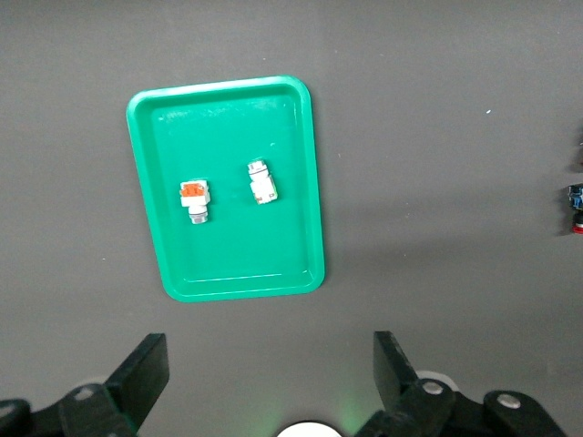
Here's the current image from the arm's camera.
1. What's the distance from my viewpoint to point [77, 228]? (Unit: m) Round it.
0.58 metres
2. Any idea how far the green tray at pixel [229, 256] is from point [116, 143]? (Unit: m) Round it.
0.25 metres
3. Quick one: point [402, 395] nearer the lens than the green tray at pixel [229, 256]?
yes
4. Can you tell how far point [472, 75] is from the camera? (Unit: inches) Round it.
20 inches
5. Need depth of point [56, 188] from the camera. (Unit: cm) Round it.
56 centimetres
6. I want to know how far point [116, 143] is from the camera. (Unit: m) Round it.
0.54 metres
